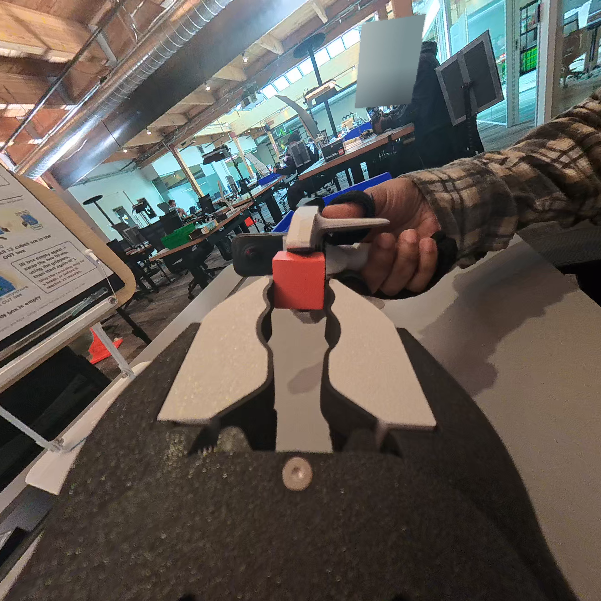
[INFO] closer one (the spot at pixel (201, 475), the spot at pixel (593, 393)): spot at pixel (201, 475)
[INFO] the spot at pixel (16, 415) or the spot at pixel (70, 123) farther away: spot at pixel (70, 123)
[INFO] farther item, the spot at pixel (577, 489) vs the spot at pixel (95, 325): spot at pixel (95, 325)
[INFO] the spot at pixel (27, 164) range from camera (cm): 443.6
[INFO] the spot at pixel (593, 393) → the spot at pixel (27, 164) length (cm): 702.3
